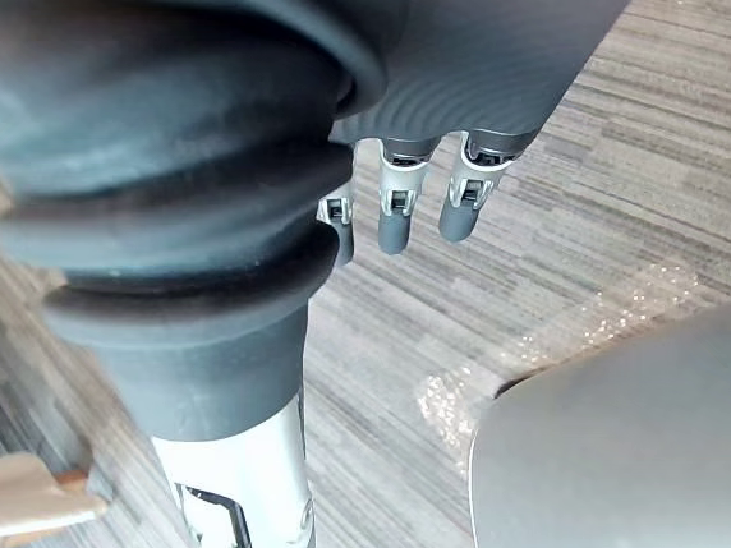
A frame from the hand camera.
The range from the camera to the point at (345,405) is 623mm.
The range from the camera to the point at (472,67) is 73mm.
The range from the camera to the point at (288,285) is 64mm.
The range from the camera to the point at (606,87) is 572mm.
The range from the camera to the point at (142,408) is 66mm.
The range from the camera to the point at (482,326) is 574mm.
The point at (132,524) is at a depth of 771mm.
